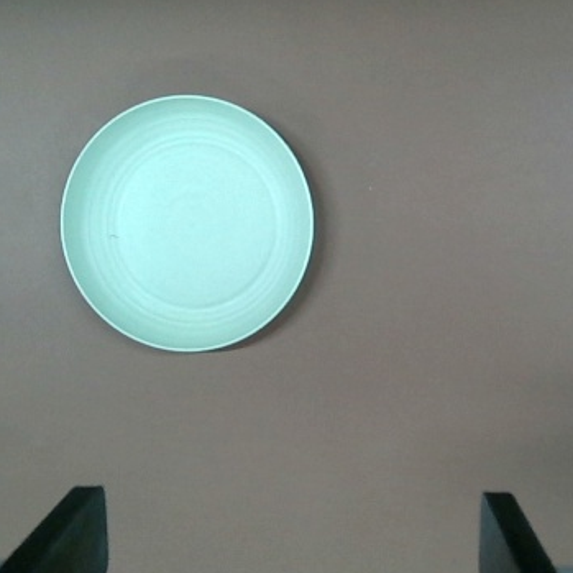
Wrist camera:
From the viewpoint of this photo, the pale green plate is 0.579 metres away.
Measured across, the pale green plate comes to 0.226 metres.
